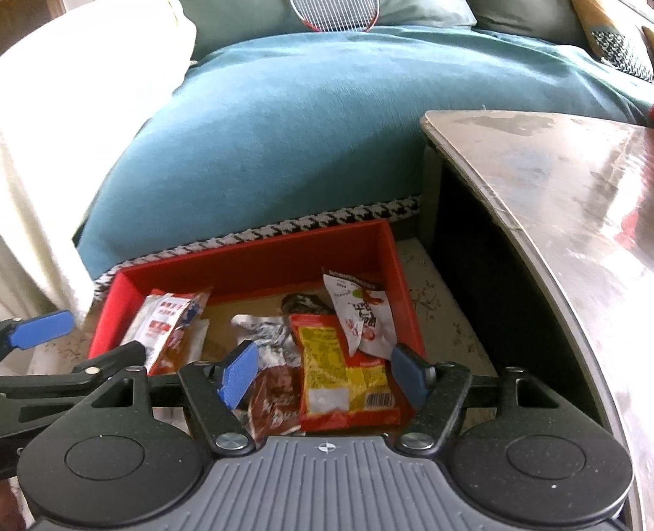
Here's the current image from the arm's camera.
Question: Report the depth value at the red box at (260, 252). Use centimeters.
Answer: 28

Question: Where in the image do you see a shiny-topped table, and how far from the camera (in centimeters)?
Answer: (579, 193), 16 cm

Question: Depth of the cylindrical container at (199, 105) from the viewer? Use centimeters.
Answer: Not in frame.

